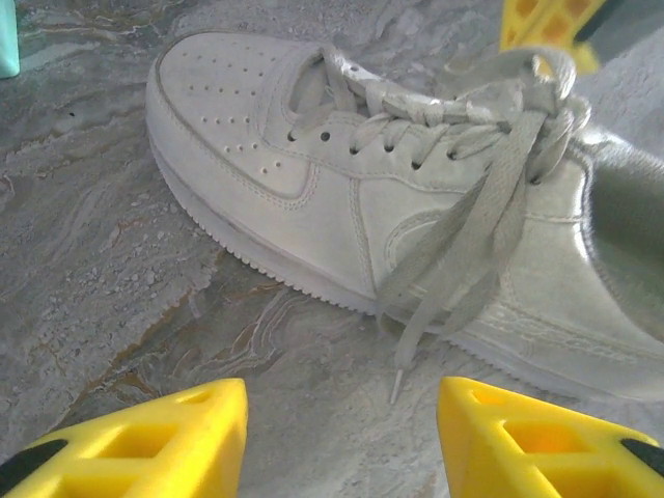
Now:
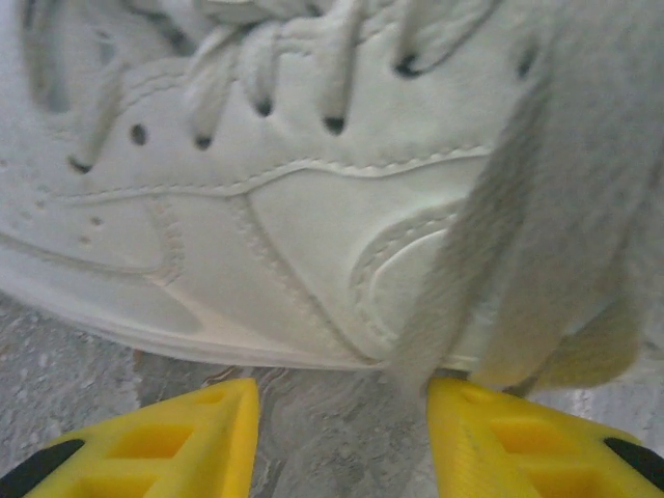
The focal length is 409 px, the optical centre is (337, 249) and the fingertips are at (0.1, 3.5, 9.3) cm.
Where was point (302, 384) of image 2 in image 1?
[313, 311]
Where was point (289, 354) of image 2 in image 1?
[330, 275]
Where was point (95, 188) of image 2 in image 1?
[291, 149]
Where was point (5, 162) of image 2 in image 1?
[250, 121]
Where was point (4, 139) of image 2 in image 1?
[260, 111]
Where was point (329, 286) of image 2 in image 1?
[378, 235]
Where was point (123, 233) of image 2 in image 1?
[288, 175]
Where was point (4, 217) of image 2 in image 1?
[228, 144]
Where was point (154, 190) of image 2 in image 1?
[318, 161]
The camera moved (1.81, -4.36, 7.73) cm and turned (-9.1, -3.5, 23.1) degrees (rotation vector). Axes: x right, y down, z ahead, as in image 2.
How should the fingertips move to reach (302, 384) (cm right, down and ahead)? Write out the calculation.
Same point in image 1: (313, 311)
Lens distortion: small
With the camera's turn undone = (313, 311) rotated by (9.1, 3.5, -23.1) degrees = (351, 247)
Disparity in y = 247 - 384 = -137 px
Pixels from centre = 247 - 249 = -2 px
Depth = (focal length * move down - pixels from centre * move ahead) / disparity = (409 * (-4.36) - (-2) * 7.73) / (-137) = (-1783.24 - (-15.46)) / (-137) = -1767.78 / (-137) = 12.9 cm
Right of the camera = (x - centre x) * depth / focal length = (302 - 337) * 12.9 / 409 = -1.1 cm
Down from the camera = (y - centre y) * depth / focal length = (384 - 249) * 12.9 / 409 = 4.3 cm
Offset = (right, down, depth) - fingertips = (-1.1, 4.3, 12.9) - (0.1, 3.5, 9.3) = (-1.2, 0.8, 3.6) cm
Would closing now pinch that exact spot? no
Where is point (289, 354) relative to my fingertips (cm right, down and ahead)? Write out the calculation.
Same point in image 1: (330, 275)
Lens distortion: small
With the camera's turn undone = (330, 275) rotated by (9.1, 3.5, -23.1) degrees = (352, 207)
Disparity in y = 207 - 354 = -147 px
Pixels from centre = 207 - 249 = -42 px
Depth = (focal length * move down - pixels from centre * move ahead) / disparity = (409 * (-4.36) - (-42) * 7.73) / (-147) = (-1783.24 - (-324.66)) / (-147) = -1458.58 / (-147) = 9.9 cm
Right of the camera = (x - centre x) * depth / focal length = (289 - 337) * 9.9 / 409 = -1.2 cm
Down from the camera = (y - centre y) * depth / focal length = (354 - 249) * 9.9 / 409 = 2.5 cm
Offset = (right, down, depth) - fingertips = (-1.2, 2.5, 9.9) - (0.1, 3.5, 9.3) = (-1.3, -1.0, 0.6) cm
Would closing now pinch that exact spot? maybe
